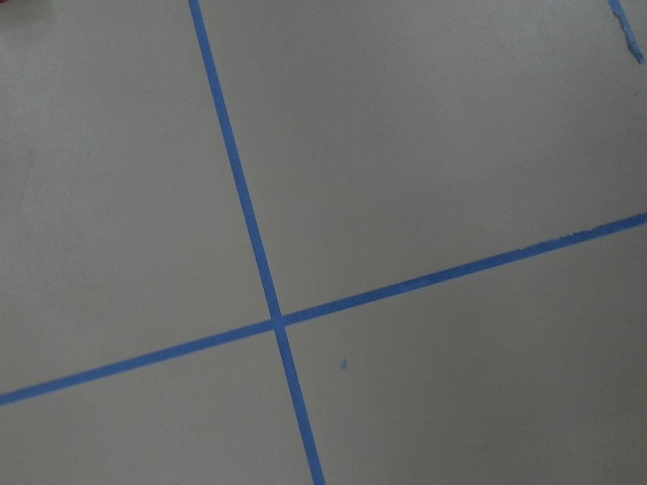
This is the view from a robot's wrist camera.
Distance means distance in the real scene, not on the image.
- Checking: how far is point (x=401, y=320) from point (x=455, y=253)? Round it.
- 0.08 m
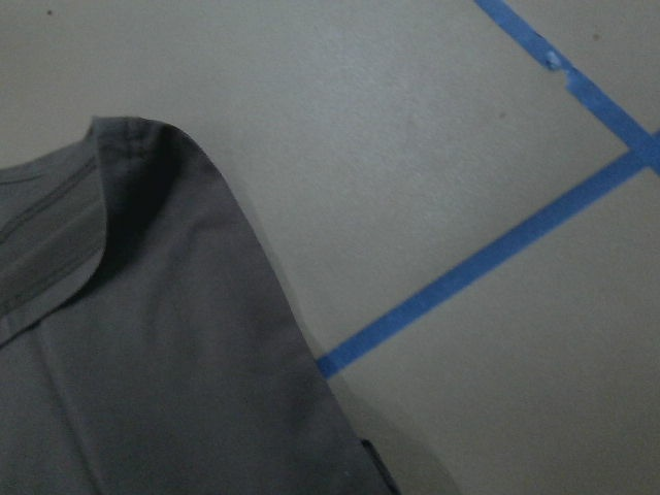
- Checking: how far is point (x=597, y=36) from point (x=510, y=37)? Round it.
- 0.04 m
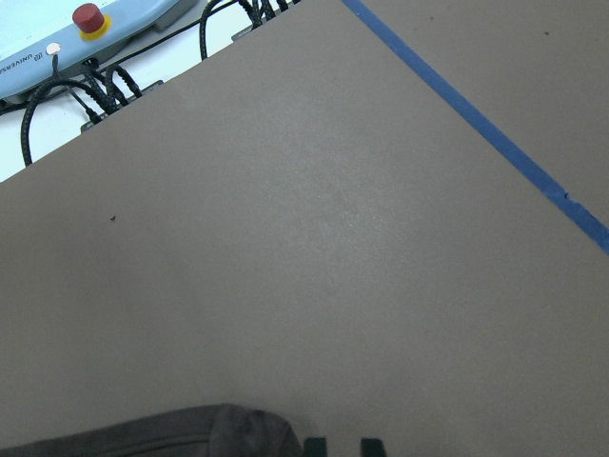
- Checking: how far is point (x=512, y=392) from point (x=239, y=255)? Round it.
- 0.15 m
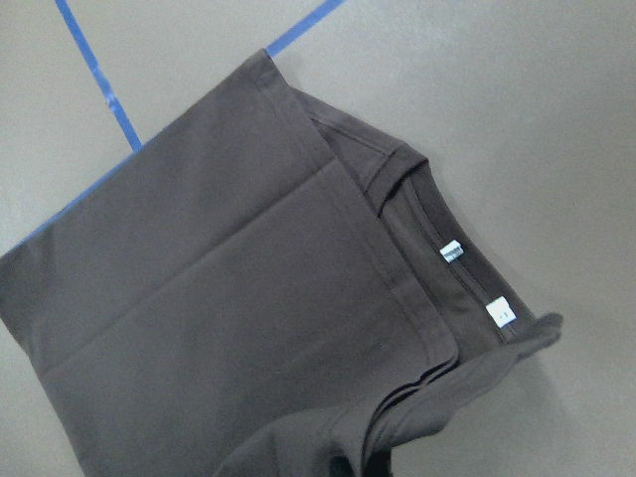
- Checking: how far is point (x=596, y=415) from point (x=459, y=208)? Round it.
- 0.15 m
